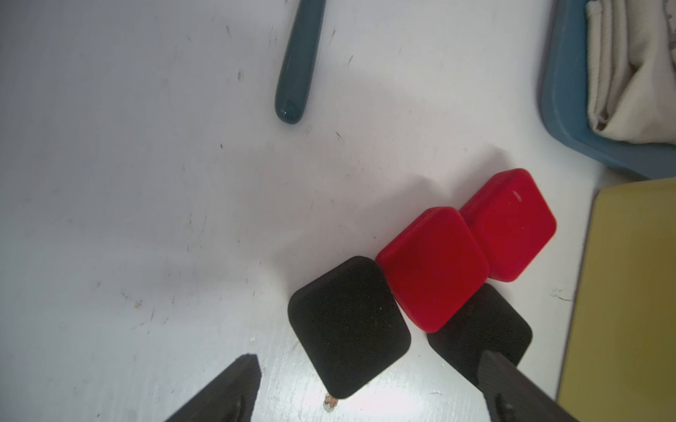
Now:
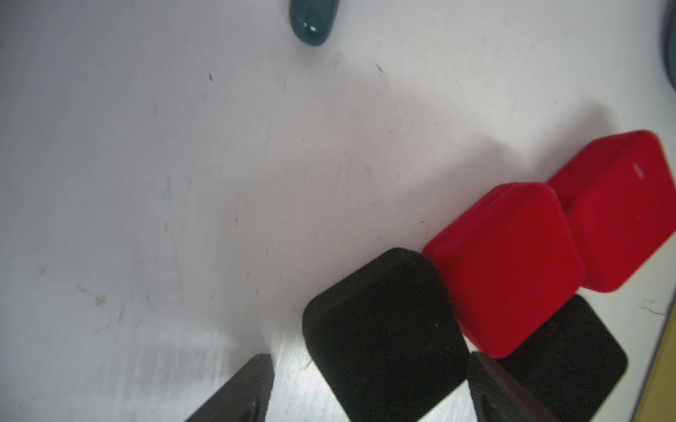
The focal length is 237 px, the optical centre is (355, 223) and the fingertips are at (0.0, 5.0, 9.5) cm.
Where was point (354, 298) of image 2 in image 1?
[321, 289]
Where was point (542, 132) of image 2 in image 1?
[457, 170]
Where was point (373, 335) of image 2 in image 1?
[335, 315]
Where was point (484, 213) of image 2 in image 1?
[413, 229]
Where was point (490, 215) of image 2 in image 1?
[416, 229]
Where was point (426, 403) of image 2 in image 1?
[375, 367]
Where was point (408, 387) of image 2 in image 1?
[363, 353]
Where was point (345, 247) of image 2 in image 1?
[318, 258]
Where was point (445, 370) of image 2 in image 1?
[388, 342]
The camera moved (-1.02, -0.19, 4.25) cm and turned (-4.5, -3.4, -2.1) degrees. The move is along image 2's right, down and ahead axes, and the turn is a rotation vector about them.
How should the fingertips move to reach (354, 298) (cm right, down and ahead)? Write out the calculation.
Match in image 1: (321, 289)
Lens distortion: small
Without the rotation = (321, 289) rotated by (4.5, 3.4, 2.1) degrees = (334, 268)
Parallax in y = 268 − 298 = -30 px
Pixels from centre = 268 − 223 = 45 px
Depth = (focal length × move down − pixels from centre × move ahead) / parallax = (237 × (-0.19) − 45 × 4.25) / (-30) = (-45.03 − 191.25) / (-30) = -236.28 / (-30) = 7.9 cm
Right of the camera ≈ 0.0 cm
Down from the camera ≈ 2.3 cm
Offset = (right, down, depth) − fingertips = (0.0, 2.3, 7.9) − (0.0, 5.0, 9.5) = (0.0, -2.7, -1.6) cm
Would the fingertips close on that exact spot? no
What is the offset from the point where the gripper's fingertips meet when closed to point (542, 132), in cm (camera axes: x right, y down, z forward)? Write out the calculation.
Match in image 1: (457, 170)
Lens distortion: small
Without the rotation = (457, 170) rotated by (4.5, 3.4, 2.1) degrees = (479, 152)
Parallax in x = 479 − 542 = -63 px
Pixels from centre = 479 − 355 = 124 px
Depth = (focal length × move right − pixels from centre × move ahead) / parallax = (237 × (-1.02) − 124 × 4.25) / (-63) = (-241.74 − 527) / (-63) = -768.74 / (-63) = 12.2 cm
Right of the camera ≈ 9.6 cm
Down from the camera ≈ -4.5 cm
Offset = (right, down, depth) − fingertips = (9.6, -4.5, 12.2) − (0.0, 5.0, 9.5) = (9.6, -9.5, 2.7) cm
Would the fingertips close on that exact spot? no
